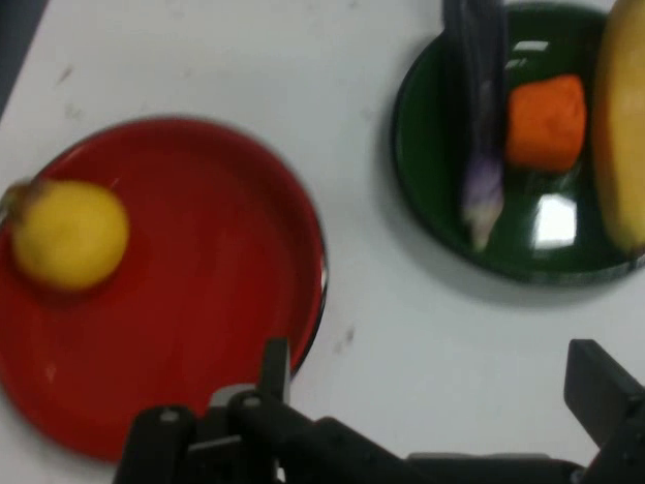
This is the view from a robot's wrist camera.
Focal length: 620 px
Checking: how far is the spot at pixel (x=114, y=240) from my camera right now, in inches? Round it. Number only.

18

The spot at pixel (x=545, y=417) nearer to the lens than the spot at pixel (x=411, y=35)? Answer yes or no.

yes

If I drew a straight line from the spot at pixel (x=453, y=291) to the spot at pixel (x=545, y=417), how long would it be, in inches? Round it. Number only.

4

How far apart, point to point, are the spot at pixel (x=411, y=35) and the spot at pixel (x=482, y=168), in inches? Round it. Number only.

6

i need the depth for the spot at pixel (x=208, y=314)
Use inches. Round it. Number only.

18

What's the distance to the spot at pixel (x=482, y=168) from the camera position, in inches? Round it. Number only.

18

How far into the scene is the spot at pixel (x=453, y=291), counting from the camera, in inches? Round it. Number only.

18

